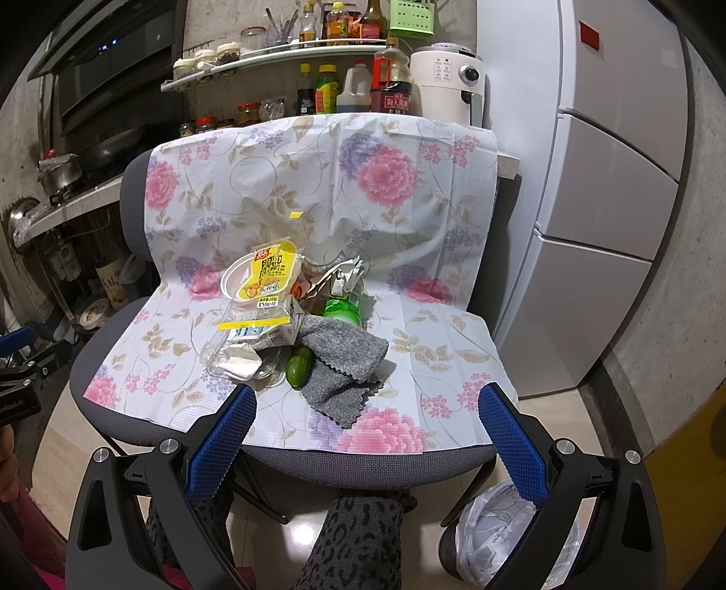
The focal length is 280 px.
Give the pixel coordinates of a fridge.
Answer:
(612, 191)

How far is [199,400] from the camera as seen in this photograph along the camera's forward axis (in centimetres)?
33.4

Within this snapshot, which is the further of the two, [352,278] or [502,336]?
[502,336]

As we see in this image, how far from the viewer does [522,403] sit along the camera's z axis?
33.21 inches

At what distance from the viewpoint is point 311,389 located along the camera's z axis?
366 millimetres

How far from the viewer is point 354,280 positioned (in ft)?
1.474

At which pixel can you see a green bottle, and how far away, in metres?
(344, 306), 0.433 metres

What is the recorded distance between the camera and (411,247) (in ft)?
1.723

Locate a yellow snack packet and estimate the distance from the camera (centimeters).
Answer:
(269, 274), 39.4 centimeters

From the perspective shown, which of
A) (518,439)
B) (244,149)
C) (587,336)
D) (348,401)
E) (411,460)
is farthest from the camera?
(587,336)

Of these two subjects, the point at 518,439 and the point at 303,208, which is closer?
the point at 518,439

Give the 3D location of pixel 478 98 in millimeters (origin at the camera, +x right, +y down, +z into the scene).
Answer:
(288, -541, 524)

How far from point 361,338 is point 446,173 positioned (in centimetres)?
33.5

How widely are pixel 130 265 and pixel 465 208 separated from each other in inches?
47.34

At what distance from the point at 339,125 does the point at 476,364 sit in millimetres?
481

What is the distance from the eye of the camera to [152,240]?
0.496 metres

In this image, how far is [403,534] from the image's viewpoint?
1.796ft

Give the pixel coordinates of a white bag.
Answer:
(517,535)

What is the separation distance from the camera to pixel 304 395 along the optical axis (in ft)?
1.191

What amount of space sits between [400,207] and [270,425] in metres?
0.418

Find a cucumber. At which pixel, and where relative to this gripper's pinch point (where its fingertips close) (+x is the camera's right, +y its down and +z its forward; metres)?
(299, 366), offset (-0.092, 0.042, 0.242)

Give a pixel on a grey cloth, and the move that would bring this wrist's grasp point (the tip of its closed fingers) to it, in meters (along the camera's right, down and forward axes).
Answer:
(344, 363), offset (-0.030, 0.036, 0.244)

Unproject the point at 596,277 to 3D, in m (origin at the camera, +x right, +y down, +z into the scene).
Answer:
(0.579, -0.081, 0.520)
